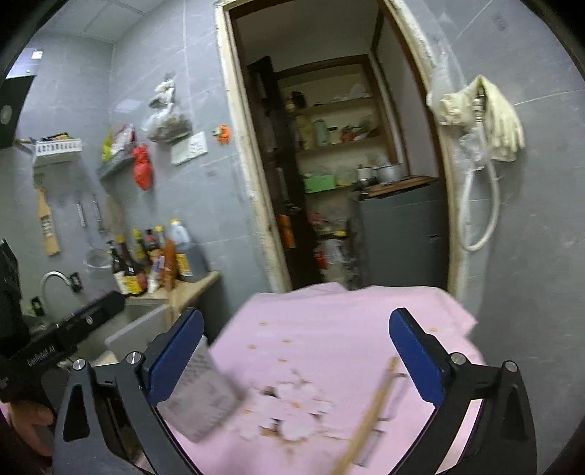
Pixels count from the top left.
Find how much deeper pixel x=375, y=211 is than the holder near x=201, y=398 in this image. Pixel x=375, y=211 sits 0.815 m further back.
What's the camera's distance to pixel x=351, y=138? The depth is 1.778 m.
Any loose chopsticks in view? Yes
